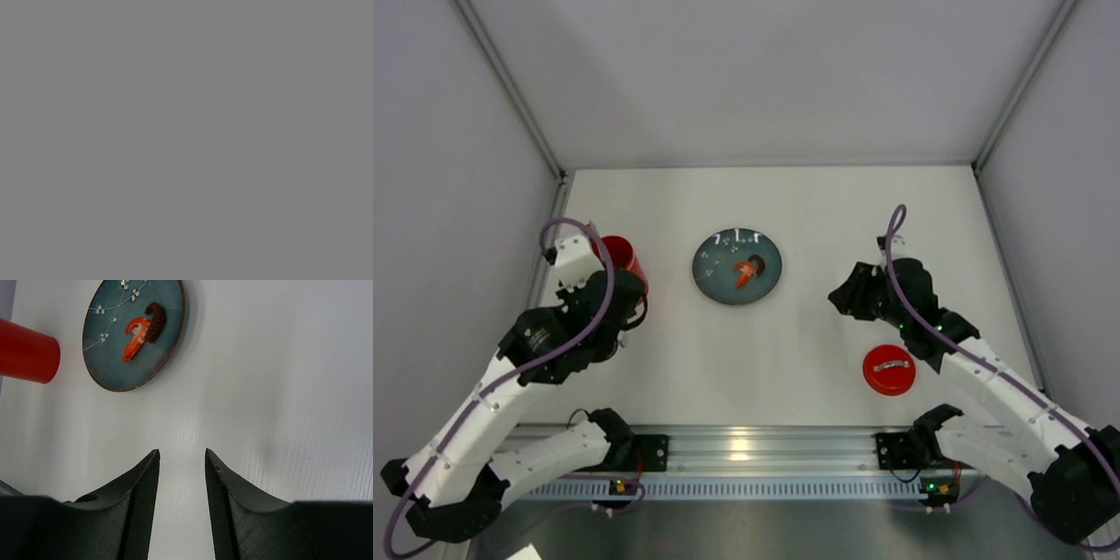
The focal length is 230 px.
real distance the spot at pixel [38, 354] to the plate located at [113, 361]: 186mm
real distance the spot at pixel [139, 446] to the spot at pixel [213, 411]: 133mm
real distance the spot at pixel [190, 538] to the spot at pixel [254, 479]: 120mm
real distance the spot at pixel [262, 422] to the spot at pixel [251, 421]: 13mm
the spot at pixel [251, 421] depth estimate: 269mm
